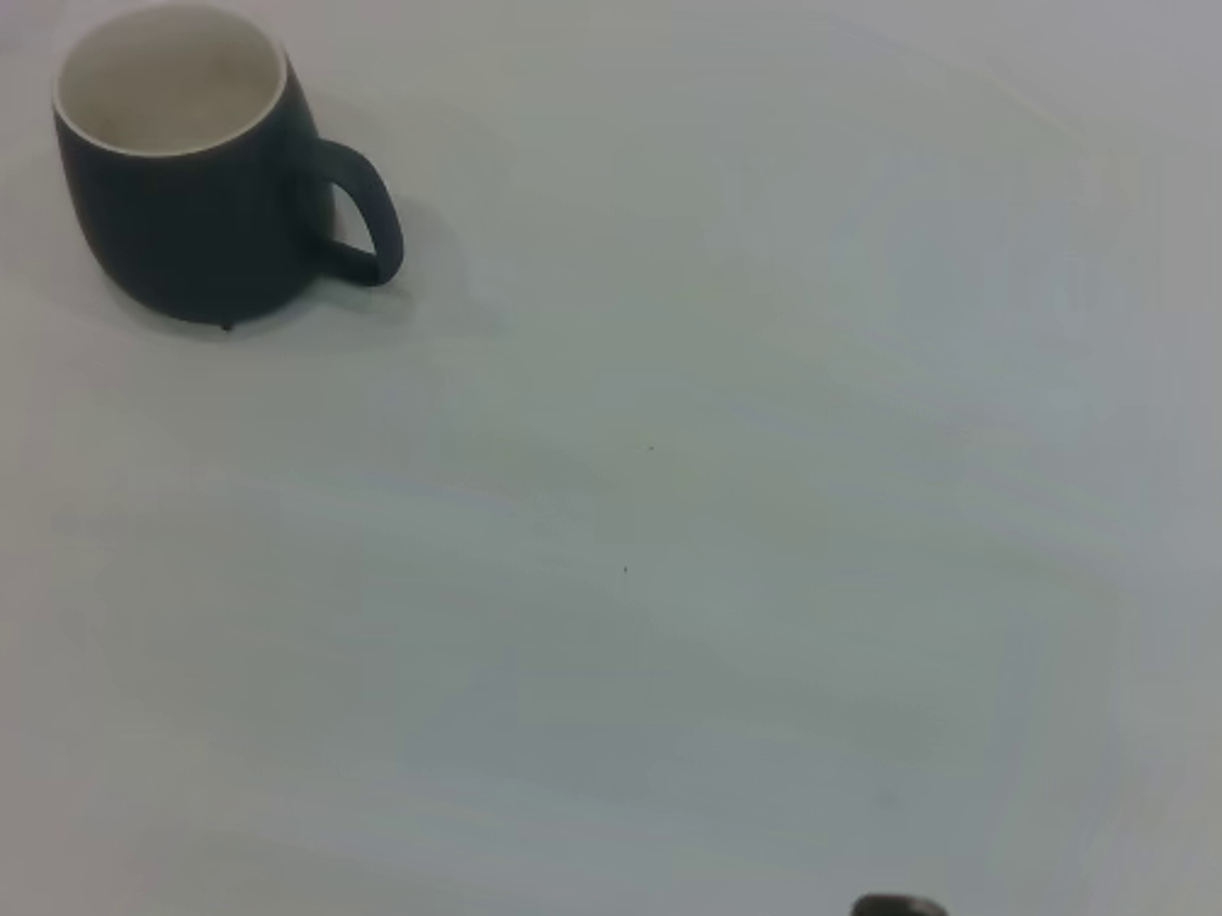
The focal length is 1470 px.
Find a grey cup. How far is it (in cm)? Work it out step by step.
Pixel: (202, 207)
Edge pixels: (74, 201), (316, 130)
Span in pixels = sqrt((316 - 74)**2 + (201 - 130)**2) = 252 px
Physical span ~ 9.1 cm
Depth = focal length * physical span / span in pixels = 1470 * 9.1 / 252 = 53.1 cm
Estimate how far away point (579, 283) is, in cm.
59.6
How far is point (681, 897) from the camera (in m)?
0.473
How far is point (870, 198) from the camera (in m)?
0.622
